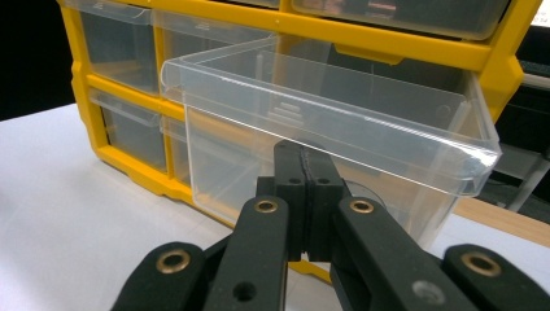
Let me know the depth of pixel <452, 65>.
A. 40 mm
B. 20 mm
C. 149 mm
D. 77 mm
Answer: C
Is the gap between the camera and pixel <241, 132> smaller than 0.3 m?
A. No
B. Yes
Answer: B
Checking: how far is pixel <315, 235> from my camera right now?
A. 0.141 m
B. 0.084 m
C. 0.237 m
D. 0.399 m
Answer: B
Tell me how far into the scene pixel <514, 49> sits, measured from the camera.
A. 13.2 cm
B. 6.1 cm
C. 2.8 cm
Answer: A
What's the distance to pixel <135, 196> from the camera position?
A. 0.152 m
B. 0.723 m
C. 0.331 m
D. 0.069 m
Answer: C
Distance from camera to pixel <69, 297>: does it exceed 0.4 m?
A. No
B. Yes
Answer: A
